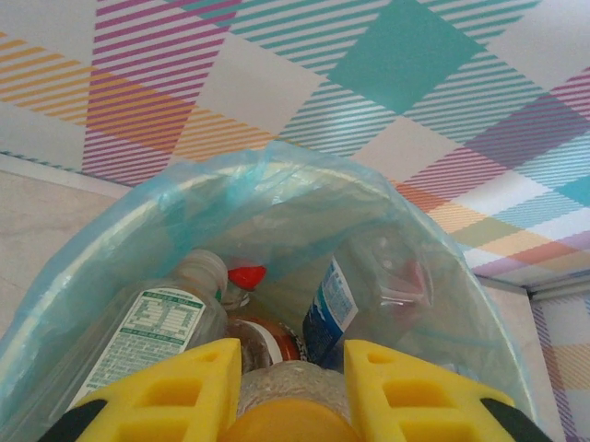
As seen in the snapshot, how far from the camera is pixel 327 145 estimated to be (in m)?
0.39

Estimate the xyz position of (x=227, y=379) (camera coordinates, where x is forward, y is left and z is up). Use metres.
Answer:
(0.071, 0.012, -0.031)

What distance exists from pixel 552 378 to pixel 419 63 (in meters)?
0.84

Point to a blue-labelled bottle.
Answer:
[327, 308]

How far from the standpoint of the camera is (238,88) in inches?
12.53

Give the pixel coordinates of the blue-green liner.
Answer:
(112, 239)

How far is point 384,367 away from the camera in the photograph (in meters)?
0.07

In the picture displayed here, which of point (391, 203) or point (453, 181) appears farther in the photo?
point (453, 181)

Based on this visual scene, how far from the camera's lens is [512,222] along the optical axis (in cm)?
54.4

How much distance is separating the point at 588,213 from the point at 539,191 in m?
0.12

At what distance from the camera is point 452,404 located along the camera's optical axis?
0.06m

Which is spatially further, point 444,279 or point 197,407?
point 444,279

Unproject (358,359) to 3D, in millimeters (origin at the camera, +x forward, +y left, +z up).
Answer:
(77, -15, -29)

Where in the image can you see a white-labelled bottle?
[152, 332]

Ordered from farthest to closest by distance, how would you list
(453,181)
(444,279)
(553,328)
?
(553,328) > (453,181) > (444,279)

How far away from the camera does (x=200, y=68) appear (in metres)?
0.30

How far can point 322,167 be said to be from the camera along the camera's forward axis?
190mm

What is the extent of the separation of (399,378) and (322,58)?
272 mm

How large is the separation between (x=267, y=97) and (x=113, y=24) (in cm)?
13.1

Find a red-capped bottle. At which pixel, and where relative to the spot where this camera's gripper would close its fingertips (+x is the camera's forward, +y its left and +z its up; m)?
(246, 274), offset (0.167, 0.032, -0.003)

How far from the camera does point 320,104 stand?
33.4cm
